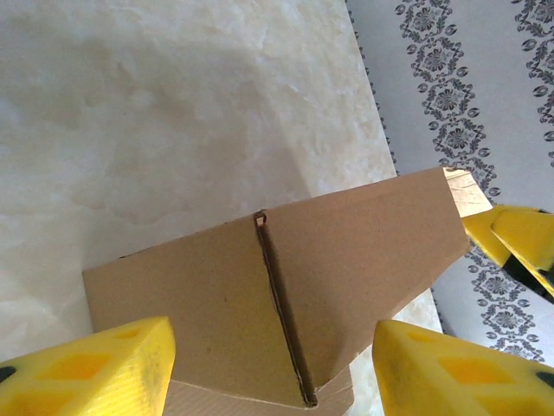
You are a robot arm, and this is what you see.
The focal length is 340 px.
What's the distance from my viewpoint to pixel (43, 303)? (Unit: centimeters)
The camera is 17.5 cm from pixel (43, 303).

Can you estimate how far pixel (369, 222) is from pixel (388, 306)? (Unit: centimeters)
It's about 3.1 cm.

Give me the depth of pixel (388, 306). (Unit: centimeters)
The depth is 12.0 cm.

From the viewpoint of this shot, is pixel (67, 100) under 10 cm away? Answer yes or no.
No.

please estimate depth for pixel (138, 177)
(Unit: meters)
The depth is 0.223 m.

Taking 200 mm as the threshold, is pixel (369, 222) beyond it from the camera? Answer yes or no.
No.

